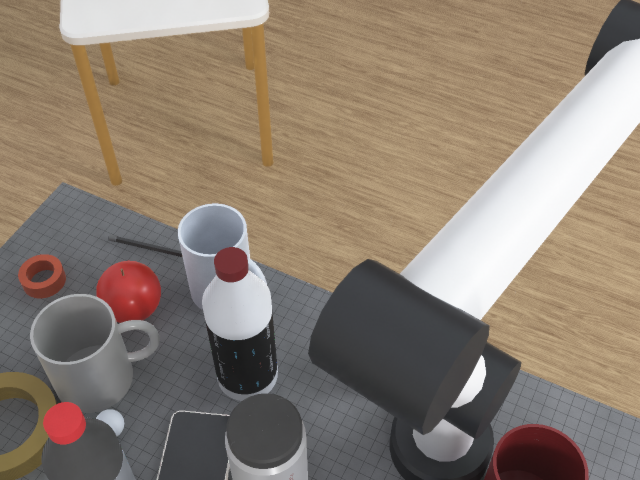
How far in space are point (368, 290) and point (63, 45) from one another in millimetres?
2169

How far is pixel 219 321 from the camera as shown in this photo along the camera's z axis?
30.55 inches

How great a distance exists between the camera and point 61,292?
974 millimetres

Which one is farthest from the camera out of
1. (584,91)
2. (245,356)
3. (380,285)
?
(245,356)

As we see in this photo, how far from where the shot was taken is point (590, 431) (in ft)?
2.825

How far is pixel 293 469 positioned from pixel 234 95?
1708mm

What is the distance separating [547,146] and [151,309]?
0.490 meters

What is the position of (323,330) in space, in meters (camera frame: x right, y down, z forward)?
(0.002, 0.054, 0.502)

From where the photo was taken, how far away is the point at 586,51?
2406mm

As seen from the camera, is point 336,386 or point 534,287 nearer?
point 336,386

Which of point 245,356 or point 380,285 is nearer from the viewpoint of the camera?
point 380,285

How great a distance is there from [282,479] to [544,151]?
34.4 centimetres

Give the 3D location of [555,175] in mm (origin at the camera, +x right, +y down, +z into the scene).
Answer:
(166, -45, 594)

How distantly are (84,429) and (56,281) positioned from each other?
33.5cm

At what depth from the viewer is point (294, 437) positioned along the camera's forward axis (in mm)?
695

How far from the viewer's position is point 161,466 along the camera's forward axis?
83.2cm

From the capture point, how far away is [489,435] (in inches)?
32.33

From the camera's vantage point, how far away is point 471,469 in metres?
0.799

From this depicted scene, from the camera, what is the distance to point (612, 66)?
2.244 ft

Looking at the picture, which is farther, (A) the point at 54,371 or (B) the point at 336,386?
(B) the point at 336,386

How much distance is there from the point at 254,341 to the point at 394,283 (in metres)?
0.320

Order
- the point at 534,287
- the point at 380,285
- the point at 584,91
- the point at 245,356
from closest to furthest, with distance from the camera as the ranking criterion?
the point at 380,285, the point at 584,91, the point at 245,356, the point at 534,287

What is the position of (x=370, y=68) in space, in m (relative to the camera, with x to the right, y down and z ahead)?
(0.142, -0.481, 2.366)
